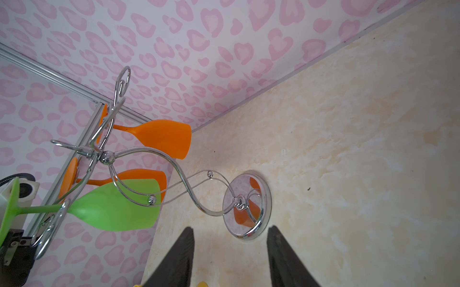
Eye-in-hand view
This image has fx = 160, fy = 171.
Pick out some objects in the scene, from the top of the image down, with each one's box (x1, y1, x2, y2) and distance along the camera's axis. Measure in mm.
orange spatula: [114, 119, 191, 159], 342 mm
green spatula: [0, 177, 160, 245], 241 mm

